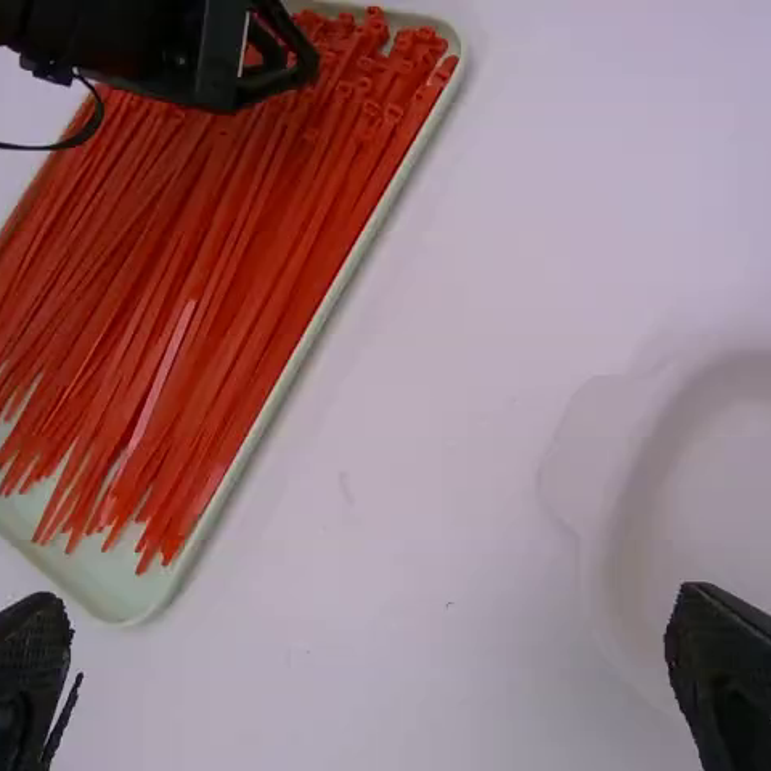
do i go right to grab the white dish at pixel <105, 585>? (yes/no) No.
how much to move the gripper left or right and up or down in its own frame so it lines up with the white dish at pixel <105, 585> 13.9 centimetres left; 16.2 centimetres down.
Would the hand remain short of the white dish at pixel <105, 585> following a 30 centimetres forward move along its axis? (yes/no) No.
